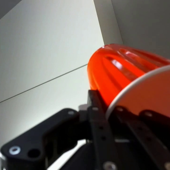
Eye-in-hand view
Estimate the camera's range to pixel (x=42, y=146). It's about 88mm away.
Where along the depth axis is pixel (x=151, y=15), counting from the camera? Roughly 969mm from the viewpoint.
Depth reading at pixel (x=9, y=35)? 1108mm.
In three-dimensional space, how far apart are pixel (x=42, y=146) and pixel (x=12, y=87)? Best guess: 968mm.
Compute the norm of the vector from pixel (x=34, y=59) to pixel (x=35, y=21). About 242mm.
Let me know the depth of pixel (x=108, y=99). The depth is 145mm.
